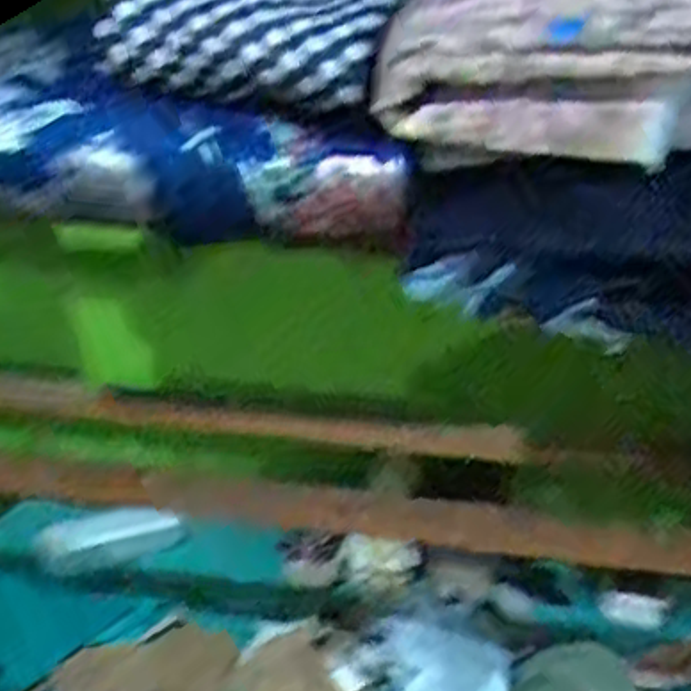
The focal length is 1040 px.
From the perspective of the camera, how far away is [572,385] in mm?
878

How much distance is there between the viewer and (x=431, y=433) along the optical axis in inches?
40.40

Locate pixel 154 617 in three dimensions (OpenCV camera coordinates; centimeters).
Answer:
(-19.7, 28.0, 107.0)

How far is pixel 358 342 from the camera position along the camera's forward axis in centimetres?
104.4

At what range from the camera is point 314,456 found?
1148mm

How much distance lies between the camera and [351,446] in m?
1.109

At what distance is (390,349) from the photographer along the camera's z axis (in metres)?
1.028

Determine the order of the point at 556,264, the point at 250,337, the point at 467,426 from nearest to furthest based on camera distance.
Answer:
1. the point at 556,264
2. the point at 467,426
3. the point at 250,337

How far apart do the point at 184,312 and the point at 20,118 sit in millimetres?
459

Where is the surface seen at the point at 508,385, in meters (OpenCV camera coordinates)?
(0.148, 0.036, 0.935)

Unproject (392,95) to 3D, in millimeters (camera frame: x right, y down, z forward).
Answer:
(26, -137, 579)

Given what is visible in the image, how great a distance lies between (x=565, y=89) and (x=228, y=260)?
54.6 cm

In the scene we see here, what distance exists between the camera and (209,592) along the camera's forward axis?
109.2 centimetres

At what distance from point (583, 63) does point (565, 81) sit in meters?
0.014

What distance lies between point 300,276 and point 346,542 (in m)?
0.282

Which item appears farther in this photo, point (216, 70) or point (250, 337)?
point (250, 337)

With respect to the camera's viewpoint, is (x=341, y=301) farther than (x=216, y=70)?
Yes

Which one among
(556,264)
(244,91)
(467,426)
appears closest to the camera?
(244,91)

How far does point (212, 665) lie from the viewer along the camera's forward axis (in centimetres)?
101.8

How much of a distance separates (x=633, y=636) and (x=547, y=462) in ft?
0.748

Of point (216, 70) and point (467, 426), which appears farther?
point (467, 426)

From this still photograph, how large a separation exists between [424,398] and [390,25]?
1.517 feet

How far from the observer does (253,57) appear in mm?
624
